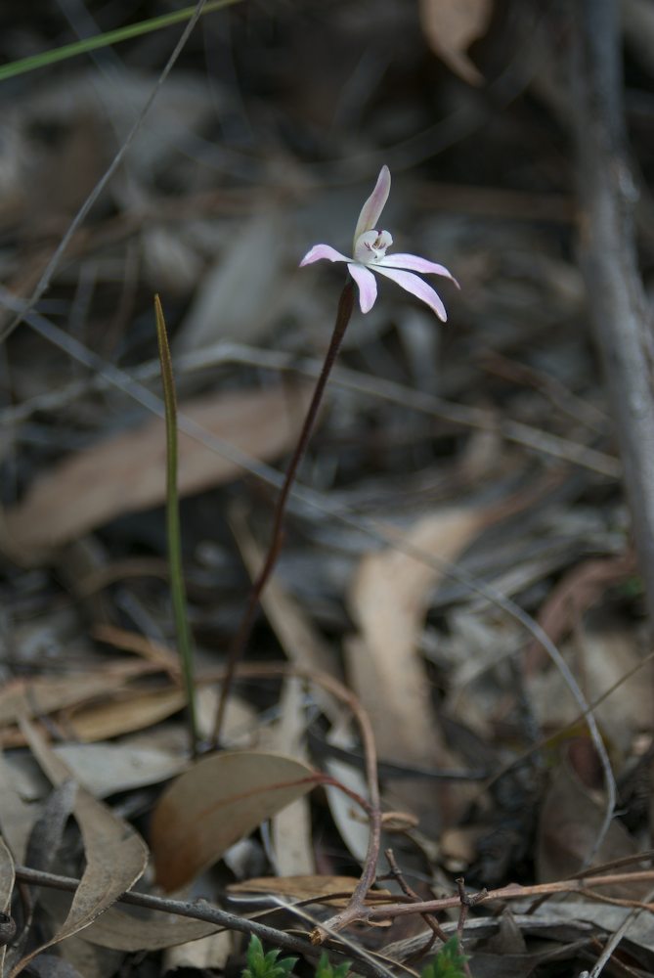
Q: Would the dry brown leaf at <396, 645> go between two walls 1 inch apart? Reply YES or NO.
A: YES
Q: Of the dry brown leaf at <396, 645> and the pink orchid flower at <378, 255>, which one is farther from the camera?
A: dry brown leaf
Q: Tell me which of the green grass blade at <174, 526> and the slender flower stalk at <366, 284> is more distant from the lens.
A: green grass blade
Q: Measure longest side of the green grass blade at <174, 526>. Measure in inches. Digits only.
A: 3.2
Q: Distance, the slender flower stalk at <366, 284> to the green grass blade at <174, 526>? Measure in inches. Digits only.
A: 2.5
